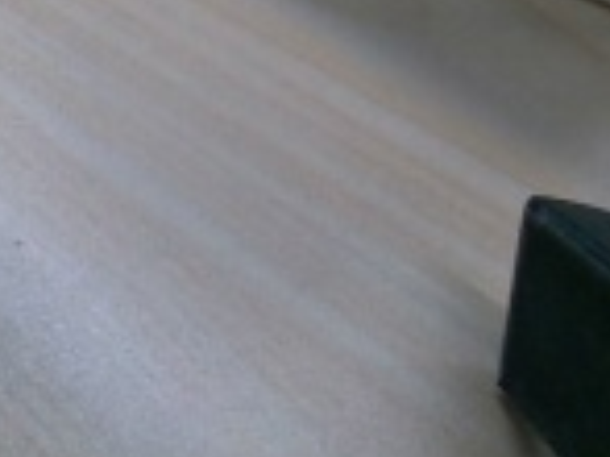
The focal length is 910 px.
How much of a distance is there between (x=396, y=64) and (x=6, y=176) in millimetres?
57

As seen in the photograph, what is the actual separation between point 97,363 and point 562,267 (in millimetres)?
52

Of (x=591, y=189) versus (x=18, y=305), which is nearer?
(x=18, y=305)

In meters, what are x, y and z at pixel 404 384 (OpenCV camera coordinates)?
(0.011, 0.018, 0.110)

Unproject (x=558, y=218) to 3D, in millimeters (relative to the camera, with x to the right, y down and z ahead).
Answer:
(23, -1, 89)

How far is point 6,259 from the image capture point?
0.355ft

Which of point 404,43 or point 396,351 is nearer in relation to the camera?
point 396,351

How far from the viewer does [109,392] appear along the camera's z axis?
0.103m

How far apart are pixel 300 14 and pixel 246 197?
0.032m

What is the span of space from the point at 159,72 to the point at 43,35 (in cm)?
1.8

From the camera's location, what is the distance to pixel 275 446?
0.103 m

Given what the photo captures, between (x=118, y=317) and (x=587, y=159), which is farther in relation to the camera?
(x=587, y=159)

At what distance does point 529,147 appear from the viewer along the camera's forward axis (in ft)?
0.424

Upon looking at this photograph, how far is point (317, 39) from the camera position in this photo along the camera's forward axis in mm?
132

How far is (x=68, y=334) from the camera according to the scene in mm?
105

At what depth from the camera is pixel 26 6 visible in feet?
0.417

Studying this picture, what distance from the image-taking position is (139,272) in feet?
0.363

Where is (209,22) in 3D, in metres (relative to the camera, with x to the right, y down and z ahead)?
(-0.014, -0.030, 0.131)

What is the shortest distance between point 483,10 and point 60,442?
8.7cm

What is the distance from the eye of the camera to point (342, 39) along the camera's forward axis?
0.133 metres

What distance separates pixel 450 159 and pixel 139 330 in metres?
0.048
